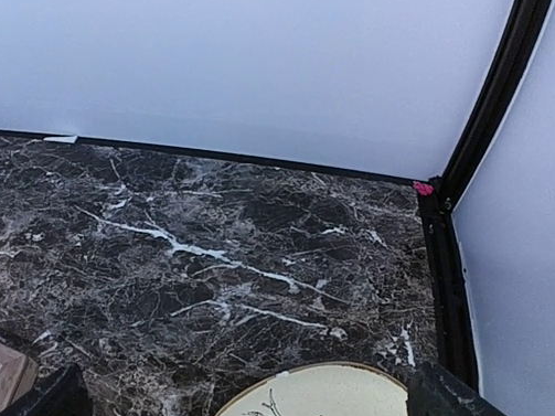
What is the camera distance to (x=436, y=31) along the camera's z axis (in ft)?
1.202

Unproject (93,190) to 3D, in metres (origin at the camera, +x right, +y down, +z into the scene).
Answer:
(-0.230, -0.021, 0.435)

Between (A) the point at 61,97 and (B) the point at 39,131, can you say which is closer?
(A) the point at 61,97

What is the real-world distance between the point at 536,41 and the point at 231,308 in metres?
0.439

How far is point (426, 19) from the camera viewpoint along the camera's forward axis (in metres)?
0.357

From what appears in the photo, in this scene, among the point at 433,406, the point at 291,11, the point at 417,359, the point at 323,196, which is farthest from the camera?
the point at 323,196

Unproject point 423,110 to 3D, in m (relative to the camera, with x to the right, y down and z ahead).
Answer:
(0.185, -0.120, 0.443)

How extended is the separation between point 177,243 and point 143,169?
5.12 inches

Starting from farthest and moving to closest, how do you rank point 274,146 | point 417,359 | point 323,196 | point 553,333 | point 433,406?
point 274,146 → point 323,196 → point 417,359 → point 553,333 → point 433,406

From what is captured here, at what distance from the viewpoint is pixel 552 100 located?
0.314 metres

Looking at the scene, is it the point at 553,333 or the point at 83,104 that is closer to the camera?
the point at 553,333

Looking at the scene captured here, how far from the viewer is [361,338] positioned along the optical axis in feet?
1.122

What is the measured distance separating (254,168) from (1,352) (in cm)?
36.1

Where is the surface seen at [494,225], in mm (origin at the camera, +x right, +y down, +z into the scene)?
(262, 22, 406)

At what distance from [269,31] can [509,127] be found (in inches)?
12.11

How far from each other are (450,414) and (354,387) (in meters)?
0.236

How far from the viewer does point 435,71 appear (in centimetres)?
40.2

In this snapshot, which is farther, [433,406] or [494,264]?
[494,264]

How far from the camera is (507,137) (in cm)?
40.0

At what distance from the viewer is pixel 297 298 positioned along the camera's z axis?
14.41 inches

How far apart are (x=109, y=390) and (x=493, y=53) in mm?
533

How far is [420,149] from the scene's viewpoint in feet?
1.600

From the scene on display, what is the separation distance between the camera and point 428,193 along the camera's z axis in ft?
1.635
